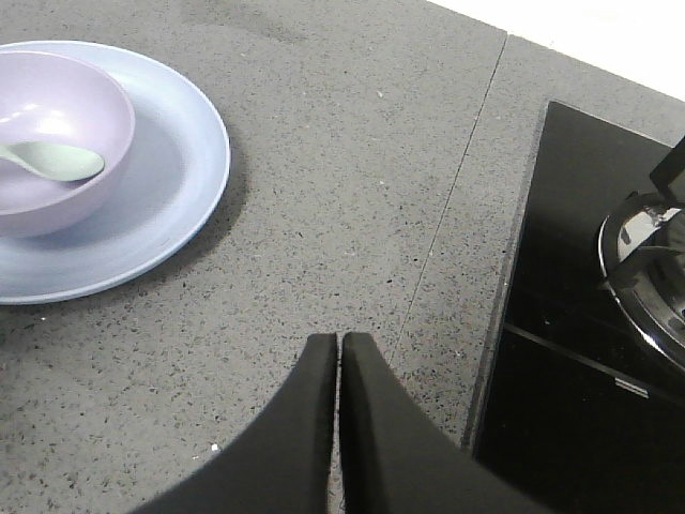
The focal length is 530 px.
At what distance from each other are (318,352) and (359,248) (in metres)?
0.261

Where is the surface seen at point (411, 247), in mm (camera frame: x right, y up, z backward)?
(48, -6, -377)

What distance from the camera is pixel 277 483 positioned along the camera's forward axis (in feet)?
0.208

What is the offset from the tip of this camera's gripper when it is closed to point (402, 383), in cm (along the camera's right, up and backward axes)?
(3.4, -5.5, -19.3)

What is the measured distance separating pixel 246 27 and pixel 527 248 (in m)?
0.320

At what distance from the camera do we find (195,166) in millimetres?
366

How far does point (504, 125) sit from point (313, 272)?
9.71 inches

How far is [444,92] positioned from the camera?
1.623ft

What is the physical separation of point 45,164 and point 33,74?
0.063m

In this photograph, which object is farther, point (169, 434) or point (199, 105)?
point (199, 105)

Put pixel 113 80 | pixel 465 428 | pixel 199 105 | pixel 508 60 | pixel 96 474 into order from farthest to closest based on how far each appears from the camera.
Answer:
pixel 508 60
pixel 199 105
pixel 113 80
pixel 465 428
pixel 96 474

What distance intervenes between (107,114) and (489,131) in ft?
1.017

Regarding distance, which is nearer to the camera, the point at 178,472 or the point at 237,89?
the point at 178,472

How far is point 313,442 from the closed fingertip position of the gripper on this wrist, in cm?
4.6

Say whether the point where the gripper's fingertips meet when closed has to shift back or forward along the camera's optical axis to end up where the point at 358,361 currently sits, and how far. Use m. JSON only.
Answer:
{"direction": "back", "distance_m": 0.019}

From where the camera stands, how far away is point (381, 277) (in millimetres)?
356

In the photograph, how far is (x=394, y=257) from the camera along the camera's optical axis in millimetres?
368

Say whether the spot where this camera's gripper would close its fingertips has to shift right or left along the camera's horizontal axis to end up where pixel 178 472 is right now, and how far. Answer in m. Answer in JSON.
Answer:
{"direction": "left", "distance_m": 0.082}

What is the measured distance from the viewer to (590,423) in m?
0.316

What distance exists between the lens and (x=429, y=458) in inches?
2.78

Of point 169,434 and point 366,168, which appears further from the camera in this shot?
point 366,168

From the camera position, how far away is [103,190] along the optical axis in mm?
299

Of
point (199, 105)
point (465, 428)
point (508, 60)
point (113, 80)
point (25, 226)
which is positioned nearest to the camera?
point (25, 226)

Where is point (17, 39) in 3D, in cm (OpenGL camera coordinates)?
(-26.1, 16.1, -42.7)

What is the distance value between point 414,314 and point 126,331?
0.568ft

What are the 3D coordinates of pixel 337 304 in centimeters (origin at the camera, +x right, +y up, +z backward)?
(-0.4, -4.1, -33.7)

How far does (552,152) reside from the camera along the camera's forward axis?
18.29 inches
